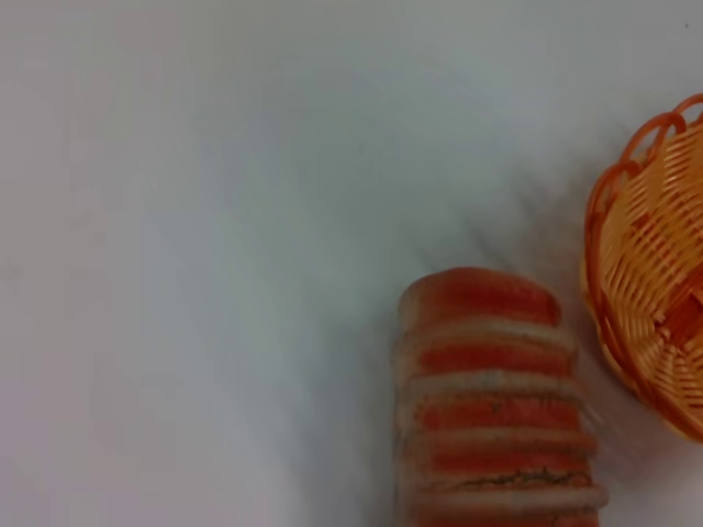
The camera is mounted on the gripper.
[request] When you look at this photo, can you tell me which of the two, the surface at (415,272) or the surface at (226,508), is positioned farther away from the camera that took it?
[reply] The surface at (415,272).
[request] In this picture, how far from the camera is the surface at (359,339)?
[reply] 225 mm.
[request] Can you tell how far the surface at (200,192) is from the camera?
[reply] 232 mm.
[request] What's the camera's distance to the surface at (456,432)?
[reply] 180 mm.
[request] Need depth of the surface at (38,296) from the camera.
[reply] 205 mm.
